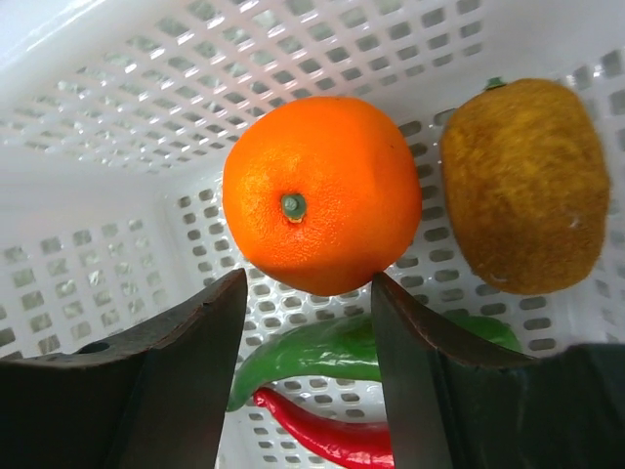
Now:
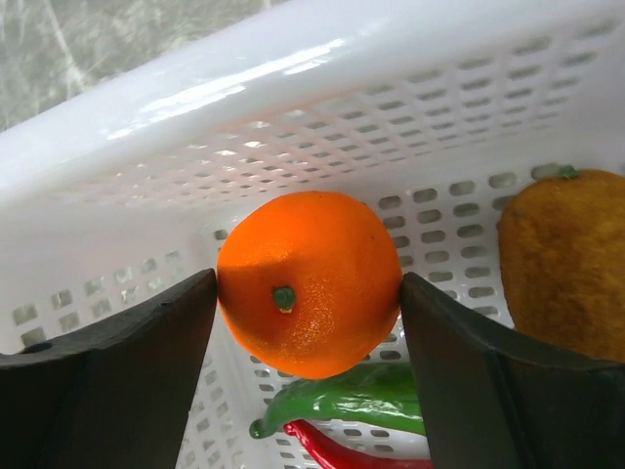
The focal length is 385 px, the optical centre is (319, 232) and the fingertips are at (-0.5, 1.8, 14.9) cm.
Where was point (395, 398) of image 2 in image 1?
[353, 344]
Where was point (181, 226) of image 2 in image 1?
[146, 191]
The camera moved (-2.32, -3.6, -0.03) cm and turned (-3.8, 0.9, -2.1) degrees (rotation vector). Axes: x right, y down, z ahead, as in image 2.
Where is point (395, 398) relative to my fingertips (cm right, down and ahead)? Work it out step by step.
Match in image 1: (353, 344)
Lens distortion: small
Corrected for the turn = (353, 344) rotated by (3.8, -0.9, 2.1) degrees = (343, 318)
Disparity in y = 318 − 398 = -80 px
Pixels from centre = 318 − 232 = 86 px
Depth = (focal length × move down − pixels from centre × move ahead) / disparity = (385 × (-3.6) − 86 × (-0.03)) / (-80) = (-1386 − (-2.58)) / (-80) = -1383.42 / (-80) = 17.3 cm
Right of the camera = (x − centre x) × depth / focal length = (395 − 319) × 17.3 / 385 = 3.4 cm
Down from the camera = (y − centre y) × depth / focal length = (398 − 232) × 17.3 / 385 = 7.5 cm
From the fingertips = (right, down, depth) − fingertips = (3.4, 7.5, 17.3) − (-0.5, 1.8, 14.9) = (3.9, 5.7, 2.4) cm
Is that point where the fingertips would close? no
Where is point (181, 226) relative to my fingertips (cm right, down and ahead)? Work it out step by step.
Match in image 1: (146, 191)
Lens distortion: small
Corrected for the turn = (146, 191) rotated by (3.8, -0.9, 2.1) degrees = (139, 158)
Disparity in y = 158 − 226 = -68 px
Pixels from centre = 158 − 232 = -74 px
Depth = (focal length × move down − pixels from centre × move ahead) / disparity = (385 × (-3.6) − (-74) × (-0.03)) / (-68) = (-1386 − 2.22) / (-68) = -1388.22 / (-68) = 20.4 cm
Right of the camera = (x − centre x) × depth / focal length = (181 − 319) × 20.4 / 385 = -7.3 cm
Down from the camera = (y − centre y) × depth / focal length = (226 − 232) × 20.4 / 385 = -0.3 cm
From the fingertips = (right, down, depth) − fingertips = (-7.3, -0.3, 20.4) − (-0.5, 1.8, 14.9) = (-6.8, -2.1, 5.5) cm
Is that point where the fingertips would close? no
